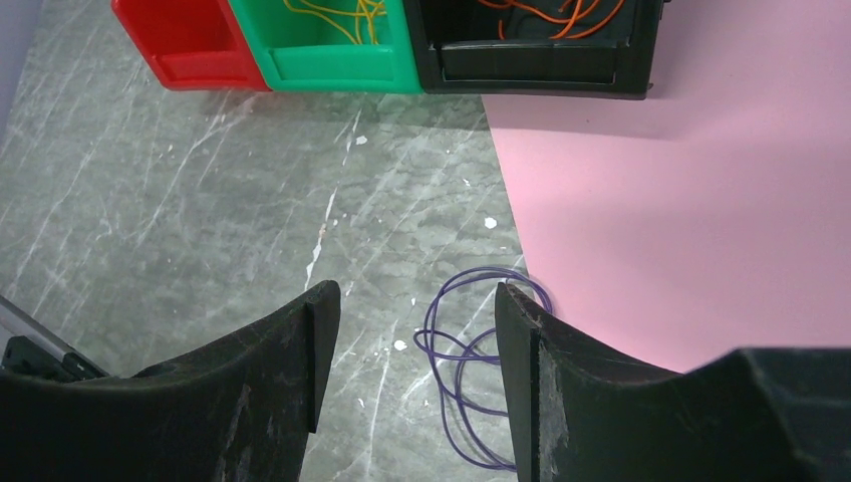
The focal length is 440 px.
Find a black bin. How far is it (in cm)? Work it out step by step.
Pixel: (595, 65)
Endpoints: (413, 49), (653, 49)
Size in pixels = 653 − 413 = 240 px
Physical size ≈ 11.8 cm
Depth = focal length × physical size ÷ size in pixels = 440 × 11.8 ÷ 240 = 21.6 cm
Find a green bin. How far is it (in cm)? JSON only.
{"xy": [308, 57], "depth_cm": 27.4}
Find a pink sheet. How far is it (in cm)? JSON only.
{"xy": [680, 190], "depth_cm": 22.0}
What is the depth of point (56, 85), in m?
0.483
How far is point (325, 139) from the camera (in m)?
0.318
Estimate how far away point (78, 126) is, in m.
0.455
